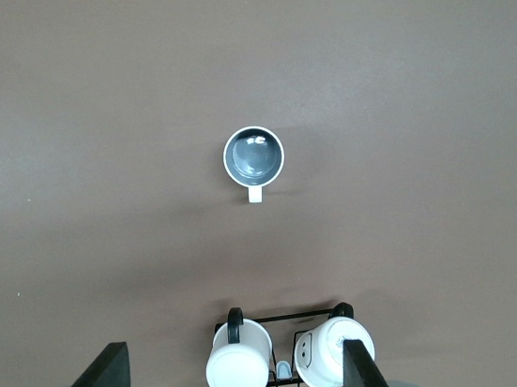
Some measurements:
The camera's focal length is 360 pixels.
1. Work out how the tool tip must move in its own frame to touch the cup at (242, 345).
Left 11 millimeters, down 159 millimeters and forward 322 millimeters.
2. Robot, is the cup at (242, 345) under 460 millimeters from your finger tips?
Yes.
